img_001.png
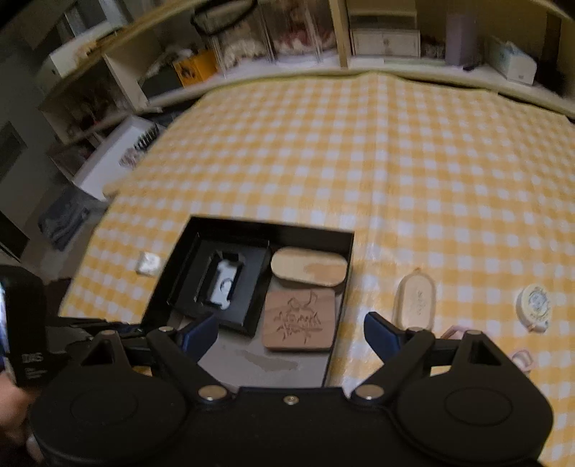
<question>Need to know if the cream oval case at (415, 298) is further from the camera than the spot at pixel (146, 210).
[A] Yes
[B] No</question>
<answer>B</answer>
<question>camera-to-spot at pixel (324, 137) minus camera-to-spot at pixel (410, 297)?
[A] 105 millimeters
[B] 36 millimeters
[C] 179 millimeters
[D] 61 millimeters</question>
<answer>C</answer>
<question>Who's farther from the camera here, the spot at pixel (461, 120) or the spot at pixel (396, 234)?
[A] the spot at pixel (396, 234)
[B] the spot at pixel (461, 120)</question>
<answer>B</answer>
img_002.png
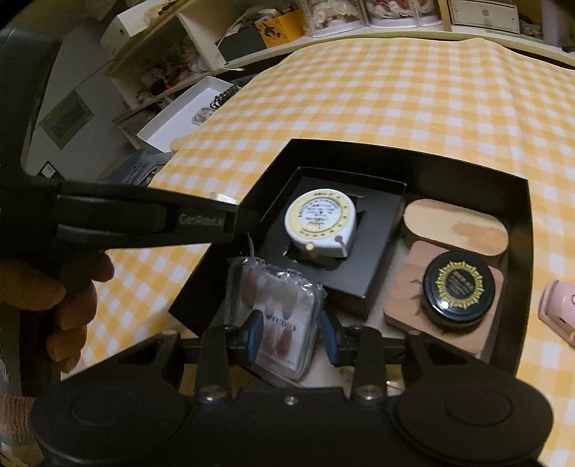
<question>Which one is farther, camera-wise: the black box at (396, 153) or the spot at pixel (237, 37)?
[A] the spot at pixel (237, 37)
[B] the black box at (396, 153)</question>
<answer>A</answer>
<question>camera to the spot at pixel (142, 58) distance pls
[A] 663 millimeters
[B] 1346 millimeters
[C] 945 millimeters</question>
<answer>C</answer>
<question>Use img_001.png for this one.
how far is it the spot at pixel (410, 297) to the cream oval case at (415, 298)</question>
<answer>5 millimeters</answer>
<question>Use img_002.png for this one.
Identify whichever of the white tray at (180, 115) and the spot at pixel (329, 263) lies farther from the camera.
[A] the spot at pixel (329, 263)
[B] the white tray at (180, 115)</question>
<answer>B</answer>
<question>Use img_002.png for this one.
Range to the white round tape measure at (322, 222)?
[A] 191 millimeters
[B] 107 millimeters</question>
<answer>A</answer>
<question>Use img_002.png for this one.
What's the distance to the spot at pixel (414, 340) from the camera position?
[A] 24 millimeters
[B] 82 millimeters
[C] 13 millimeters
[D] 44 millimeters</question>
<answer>B</answer>
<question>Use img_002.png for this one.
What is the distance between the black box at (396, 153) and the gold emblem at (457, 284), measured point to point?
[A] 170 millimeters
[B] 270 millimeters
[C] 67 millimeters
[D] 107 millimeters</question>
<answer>D</answer>
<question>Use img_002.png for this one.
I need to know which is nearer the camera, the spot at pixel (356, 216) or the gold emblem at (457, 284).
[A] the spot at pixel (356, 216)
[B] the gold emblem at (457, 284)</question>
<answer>B</answer>
